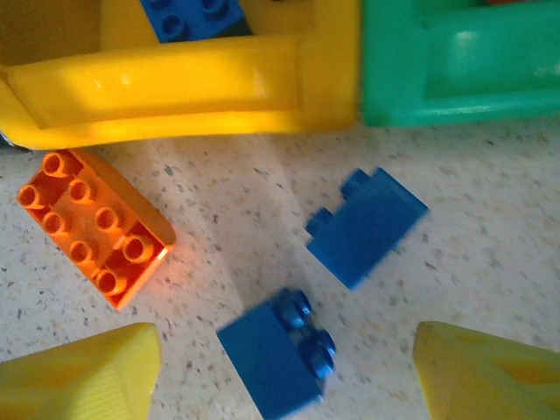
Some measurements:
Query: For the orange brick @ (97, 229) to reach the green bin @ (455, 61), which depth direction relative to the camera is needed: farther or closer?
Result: closer
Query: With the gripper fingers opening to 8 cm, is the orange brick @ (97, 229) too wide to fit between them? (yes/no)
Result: no
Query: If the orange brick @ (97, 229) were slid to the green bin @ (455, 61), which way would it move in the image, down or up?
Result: up
